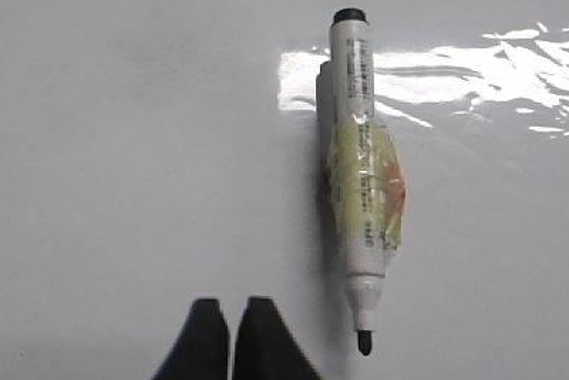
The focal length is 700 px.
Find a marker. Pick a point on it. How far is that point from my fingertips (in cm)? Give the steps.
Where the fingertips would meet: pixel (230, 348), depth ≈ 11.6 cm
Marker: pixel (366, 184), depth ≈ 25.1 cm
Ahead = object depth − fingertip depth = 25.1 − 11.6 = 13.5 cm
Right of the fingertips ≈ 4.8 cm
Down from the fingertips ≈ -2.1 cm
Distance = √(ahead² + right² + down²) = √(13.5² + 4.8² + (-2.1)²) = 14.5 cm
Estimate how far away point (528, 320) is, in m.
0.26
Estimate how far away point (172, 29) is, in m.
0.30
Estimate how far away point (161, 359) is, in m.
0.25
